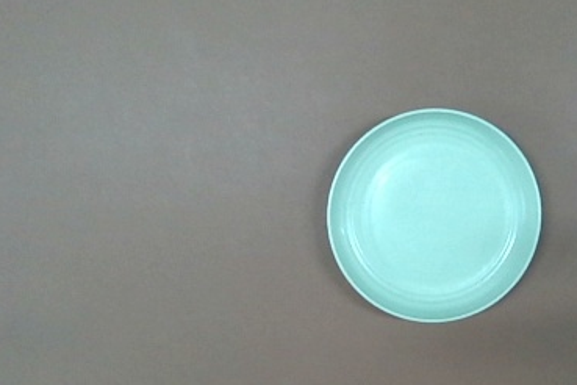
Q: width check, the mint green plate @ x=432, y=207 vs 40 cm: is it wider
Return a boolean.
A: False
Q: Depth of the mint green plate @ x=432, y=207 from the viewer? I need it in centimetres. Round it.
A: 59
